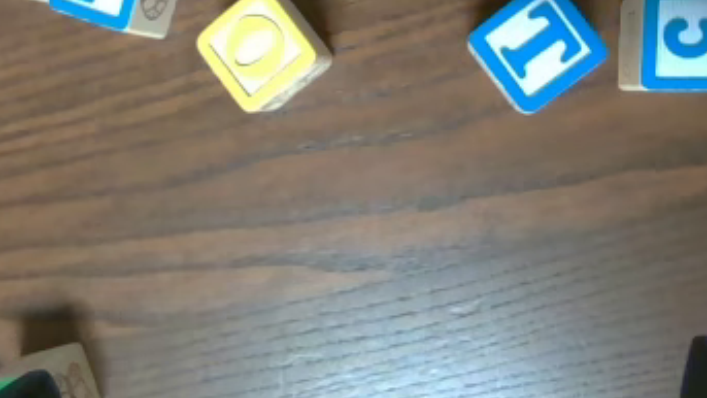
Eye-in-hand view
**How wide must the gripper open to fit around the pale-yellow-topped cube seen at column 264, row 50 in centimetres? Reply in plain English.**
A gripper closing on the pale-yellow-topped cube seen at column 264, row 50 needs an opening of about 3.2 centimeters.

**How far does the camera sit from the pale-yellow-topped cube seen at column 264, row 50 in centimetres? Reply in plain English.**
The range from the camera to the pale-yellow-topped cube seen at column 264, row 50 is 21.0 centimeters.

